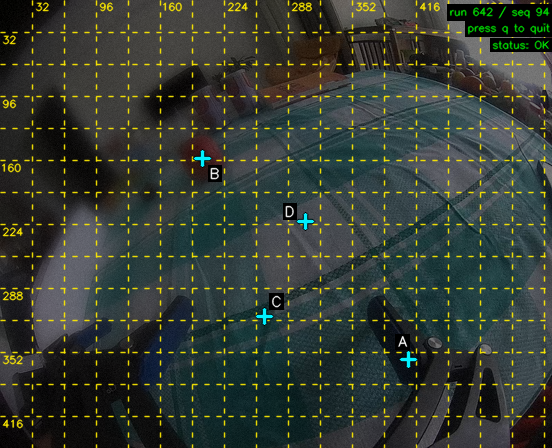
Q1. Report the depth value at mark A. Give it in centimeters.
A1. Estimated at 6.1 cm.

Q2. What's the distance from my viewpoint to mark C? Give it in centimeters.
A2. Somewhere near 13.9 cm.

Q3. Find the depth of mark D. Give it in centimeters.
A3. It's roughly 18.1 cm from the lens.

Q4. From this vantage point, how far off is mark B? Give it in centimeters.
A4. Around 26.3 cm.

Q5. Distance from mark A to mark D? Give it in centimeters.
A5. Looks like 13.8 cm.

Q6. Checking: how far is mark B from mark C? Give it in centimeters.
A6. Estimated: 22.5 cm.

